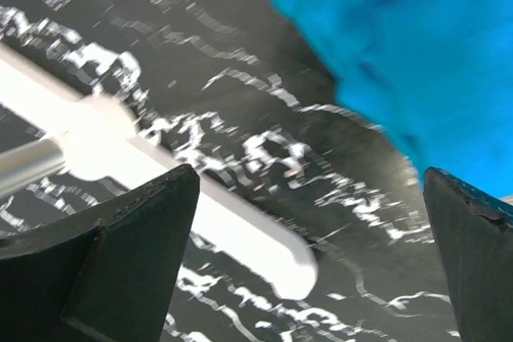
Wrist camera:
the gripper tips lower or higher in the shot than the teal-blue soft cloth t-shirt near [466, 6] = Lower.
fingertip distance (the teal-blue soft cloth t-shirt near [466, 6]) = 9.8 centimeters.
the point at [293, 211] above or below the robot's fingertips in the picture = Below.
